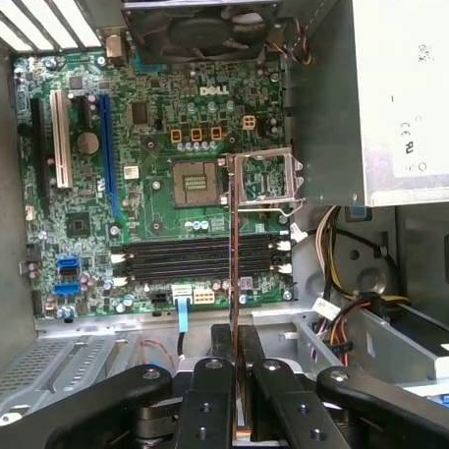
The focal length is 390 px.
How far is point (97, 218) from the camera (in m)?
0.359
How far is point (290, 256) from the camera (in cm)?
35.2
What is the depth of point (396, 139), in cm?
22.1
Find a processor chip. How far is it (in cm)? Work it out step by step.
Location: (196, 188)
Edge pixels: (173, 184), (217, 182)
Size in pixels = sqrt((217 - 173)^2 + (184 - 182)^2) = 44 px
Real size: about 4.0 cm
Depth = focal length * real size / size in pixels = 390 * 4.0 / 44 = 35.5 cm
